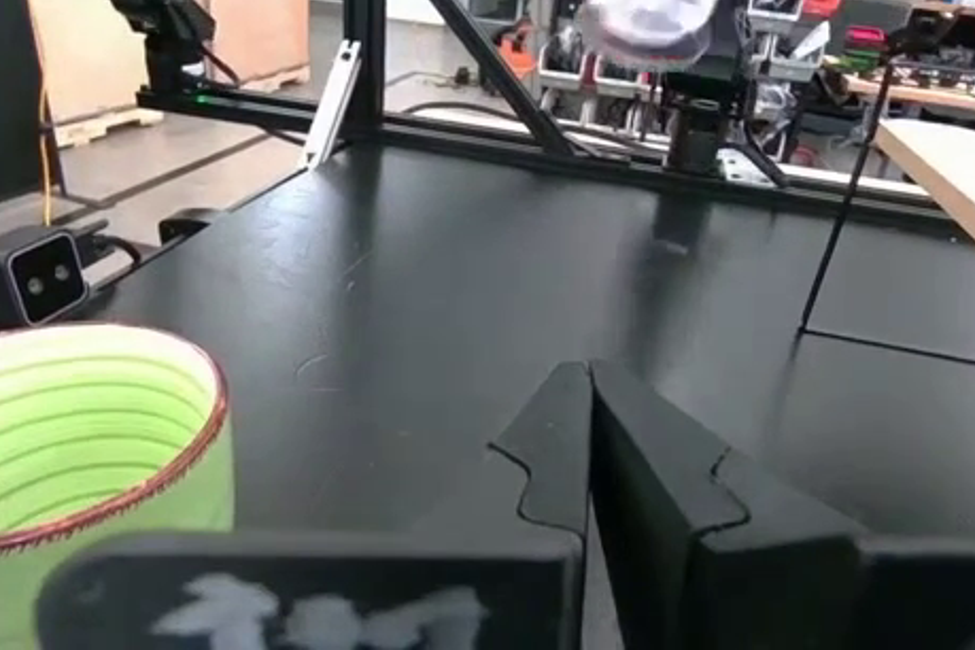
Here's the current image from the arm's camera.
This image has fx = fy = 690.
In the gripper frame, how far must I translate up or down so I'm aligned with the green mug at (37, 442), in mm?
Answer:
Down by 61 mm
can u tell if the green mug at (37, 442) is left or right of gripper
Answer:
Left
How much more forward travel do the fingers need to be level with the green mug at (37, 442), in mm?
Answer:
About 73 mm
